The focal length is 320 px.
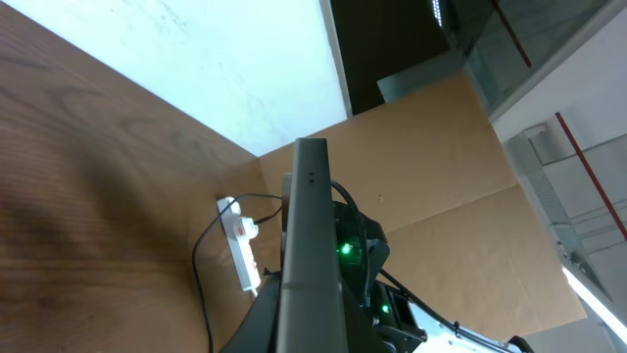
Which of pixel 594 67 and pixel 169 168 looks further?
pixel 594 67

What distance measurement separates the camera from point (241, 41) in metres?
0.572

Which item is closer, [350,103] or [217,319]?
[217,319]

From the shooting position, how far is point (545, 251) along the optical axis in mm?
907

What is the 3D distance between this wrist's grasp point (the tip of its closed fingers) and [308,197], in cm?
2.8

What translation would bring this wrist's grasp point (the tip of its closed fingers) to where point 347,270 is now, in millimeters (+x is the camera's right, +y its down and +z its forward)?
(27, 43, 168)

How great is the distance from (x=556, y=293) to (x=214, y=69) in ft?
3.480

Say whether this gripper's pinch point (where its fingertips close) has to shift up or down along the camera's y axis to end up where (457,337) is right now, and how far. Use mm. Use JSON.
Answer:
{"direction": "down", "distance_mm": 134}

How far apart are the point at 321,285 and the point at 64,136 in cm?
43.5

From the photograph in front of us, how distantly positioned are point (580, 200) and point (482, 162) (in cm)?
235.1

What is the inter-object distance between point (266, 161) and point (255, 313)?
3.781 feet

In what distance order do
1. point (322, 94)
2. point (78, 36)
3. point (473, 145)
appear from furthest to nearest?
point (473, 145), point (322, 94), point (78, 36)

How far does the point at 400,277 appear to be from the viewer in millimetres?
982

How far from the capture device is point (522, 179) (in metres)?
3.064

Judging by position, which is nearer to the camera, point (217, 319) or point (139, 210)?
point (139, 210)

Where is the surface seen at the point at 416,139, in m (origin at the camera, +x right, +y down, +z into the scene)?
(0.324, -0.120, 1.025)

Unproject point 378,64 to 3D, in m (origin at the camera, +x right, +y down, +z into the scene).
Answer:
(0.191, -0.345, 0.973)

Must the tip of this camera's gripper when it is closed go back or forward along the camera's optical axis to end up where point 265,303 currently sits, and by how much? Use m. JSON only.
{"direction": "back", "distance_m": 0.020}

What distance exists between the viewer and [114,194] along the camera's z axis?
0.423 meters

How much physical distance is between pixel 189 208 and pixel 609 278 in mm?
3262

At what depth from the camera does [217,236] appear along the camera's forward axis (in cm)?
66.1

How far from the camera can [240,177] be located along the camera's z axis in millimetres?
941

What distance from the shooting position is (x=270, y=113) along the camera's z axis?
2.893 ft

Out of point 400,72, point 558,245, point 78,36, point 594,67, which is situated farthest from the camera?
point 558,245

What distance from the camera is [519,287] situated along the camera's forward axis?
910 millimetres

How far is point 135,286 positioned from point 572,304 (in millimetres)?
1069

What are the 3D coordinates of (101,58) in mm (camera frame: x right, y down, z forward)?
(-339, -187, 497)
